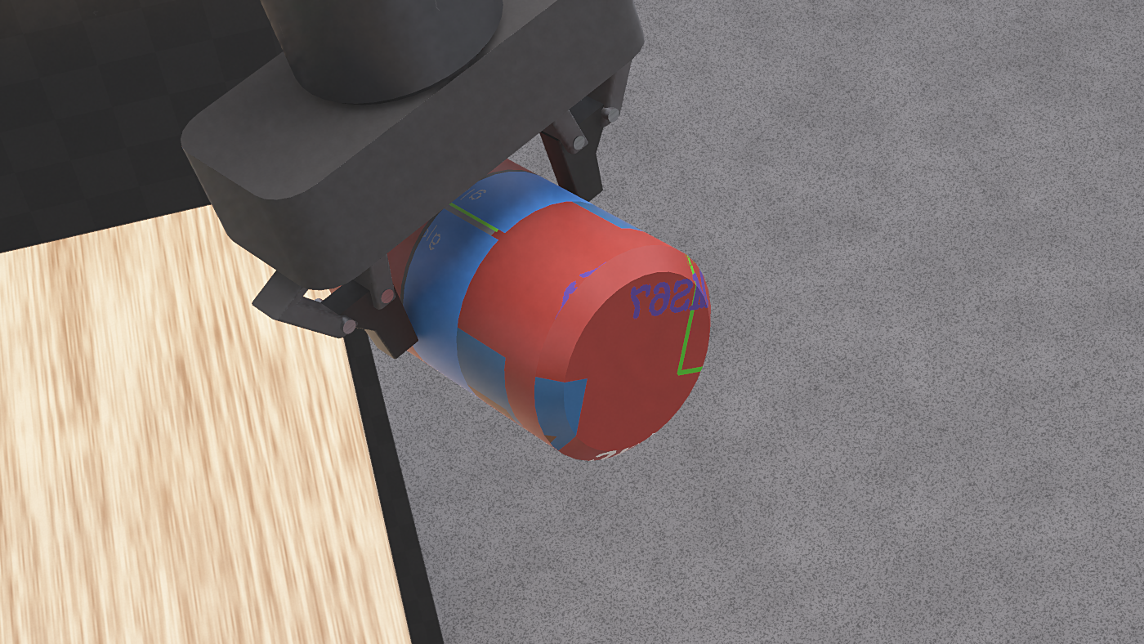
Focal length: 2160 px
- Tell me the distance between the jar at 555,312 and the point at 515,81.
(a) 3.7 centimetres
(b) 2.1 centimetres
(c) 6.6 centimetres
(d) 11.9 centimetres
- (c)
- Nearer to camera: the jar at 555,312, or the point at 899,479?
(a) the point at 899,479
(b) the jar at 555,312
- (b)
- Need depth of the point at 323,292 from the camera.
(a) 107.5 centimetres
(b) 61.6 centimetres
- (a)
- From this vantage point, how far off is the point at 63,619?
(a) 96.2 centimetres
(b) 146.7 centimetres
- (a)
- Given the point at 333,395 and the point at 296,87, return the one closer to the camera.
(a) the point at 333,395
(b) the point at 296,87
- (b)
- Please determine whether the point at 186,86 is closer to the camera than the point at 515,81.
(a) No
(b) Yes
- (a)
